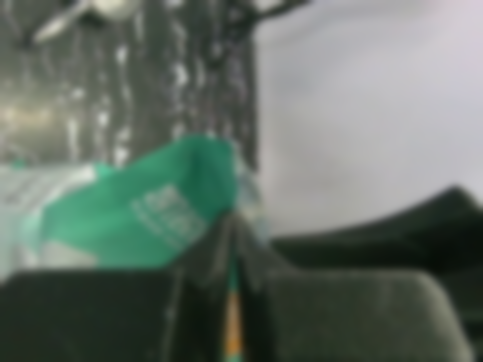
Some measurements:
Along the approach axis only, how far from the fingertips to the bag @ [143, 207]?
0.014 m
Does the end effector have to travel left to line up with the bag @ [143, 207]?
yes
